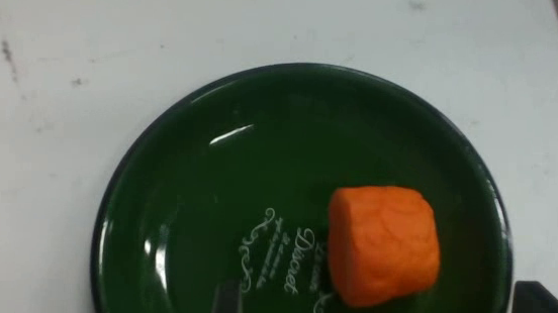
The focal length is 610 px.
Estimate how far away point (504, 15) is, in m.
0.421
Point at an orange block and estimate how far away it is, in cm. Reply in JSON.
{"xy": [382, 245], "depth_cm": 29.7}
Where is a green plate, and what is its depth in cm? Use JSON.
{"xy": [183, 188], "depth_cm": 36.9}
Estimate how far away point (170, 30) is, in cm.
43.2
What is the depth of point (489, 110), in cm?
39.0
